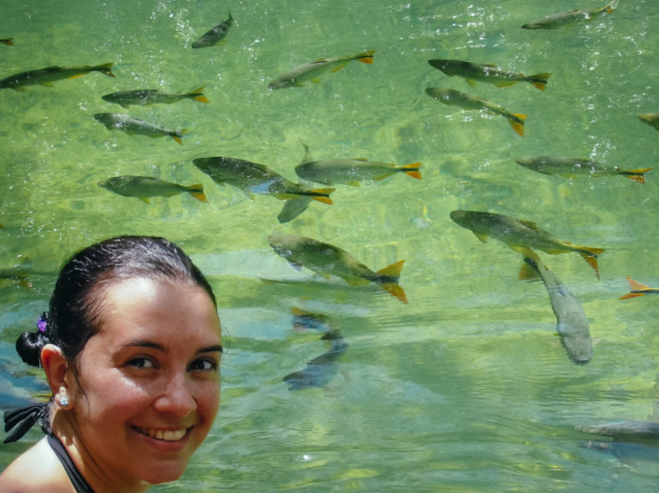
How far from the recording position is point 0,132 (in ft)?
24.7

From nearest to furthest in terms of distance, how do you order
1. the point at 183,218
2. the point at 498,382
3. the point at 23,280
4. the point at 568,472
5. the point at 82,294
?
the point at 82,294
the point at 568,472
the point at 498,382
the point at 23,280
the point at 183,218

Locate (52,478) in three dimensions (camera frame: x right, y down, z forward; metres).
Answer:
(-0.56, 0.47, 1.66)

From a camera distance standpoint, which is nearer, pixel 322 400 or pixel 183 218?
pixel 322 400

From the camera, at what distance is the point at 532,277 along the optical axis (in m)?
5.24

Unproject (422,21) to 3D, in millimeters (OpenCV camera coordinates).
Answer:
(975, -2372, 8752)

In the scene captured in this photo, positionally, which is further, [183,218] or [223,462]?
[183,218]

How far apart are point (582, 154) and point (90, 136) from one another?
435 cm

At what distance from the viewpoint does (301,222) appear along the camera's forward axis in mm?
6379

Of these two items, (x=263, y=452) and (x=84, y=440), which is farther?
(x=263, y=452)

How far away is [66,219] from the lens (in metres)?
6.34

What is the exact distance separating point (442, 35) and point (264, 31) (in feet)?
6.17

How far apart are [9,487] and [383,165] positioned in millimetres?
4040

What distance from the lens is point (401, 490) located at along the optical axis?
3.78 metres

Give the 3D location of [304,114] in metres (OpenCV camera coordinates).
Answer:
(-0.23, -1.22, 7.65)

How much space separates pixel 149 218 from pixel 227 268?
3.30ft

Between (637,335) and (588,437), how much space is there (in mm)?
1284

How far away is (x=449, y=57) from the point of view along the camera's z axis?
26.2 ft

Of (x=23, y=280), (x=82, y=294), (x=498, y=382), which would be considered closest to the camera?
(x=82, y=294)

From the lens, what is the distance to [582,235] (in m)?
6.09

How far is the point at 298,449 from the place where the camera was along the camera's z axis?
4.13 m

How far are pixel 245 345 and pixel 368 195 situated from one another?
7.15 ft

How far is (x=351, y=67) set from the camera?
27.4ft
